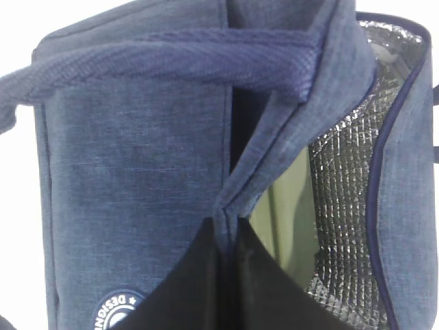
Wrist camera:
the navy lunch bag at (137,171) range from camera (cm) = 14
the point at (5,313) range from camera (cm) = 23
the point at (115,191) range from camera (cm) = 14
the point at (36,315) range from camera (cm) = 23
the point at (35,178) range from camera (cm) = 24
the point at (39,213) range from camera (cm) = 24
